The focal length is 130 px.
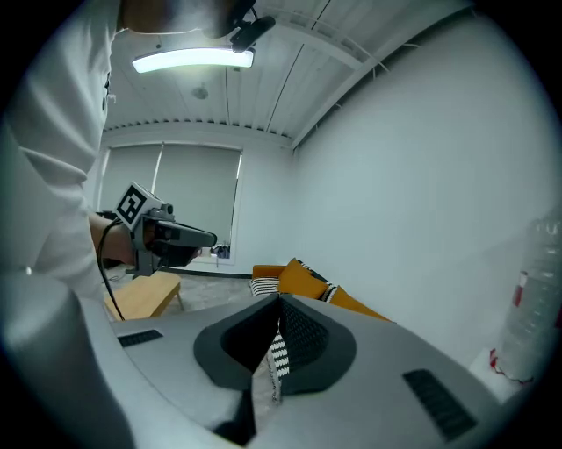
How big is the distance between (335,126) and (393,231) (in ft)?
4.982

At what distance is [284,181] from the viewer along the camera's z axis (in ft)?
8.755

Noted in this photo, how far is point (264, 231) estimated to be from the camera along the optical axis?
2.629m

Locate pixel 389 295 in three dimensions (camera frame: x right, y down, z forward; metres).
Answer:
(0.712, 0.483, 0.659)

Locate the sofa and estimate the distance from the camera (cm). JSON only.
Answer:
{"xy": [309, 280], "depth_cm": 127.2}

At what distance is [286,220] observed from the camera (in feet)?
8.919

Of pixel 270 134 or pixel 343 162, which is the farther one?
pixel 270 134

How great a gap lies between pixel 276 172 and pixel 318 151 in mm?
1017

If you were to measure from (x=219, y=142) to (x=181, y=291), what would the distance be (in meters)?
2.763

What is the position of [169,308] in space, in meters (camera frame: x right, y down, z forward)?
(-1.423, 1.099, 1.214)

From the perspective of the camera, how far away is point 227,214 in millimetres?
2519

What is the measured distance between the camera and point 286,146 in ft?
8.256

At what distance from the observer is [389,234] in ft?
2.495

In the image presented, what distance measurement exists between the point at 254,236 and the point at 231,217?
599mm

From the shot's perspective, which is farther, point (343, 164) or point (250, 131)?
point (250, 131)

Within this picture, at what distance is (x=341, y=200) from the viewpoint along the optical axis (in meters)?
1.296

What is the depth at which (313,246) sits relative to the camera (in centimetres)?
167.1

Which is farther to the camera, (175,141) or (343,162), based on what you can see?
(175,141)
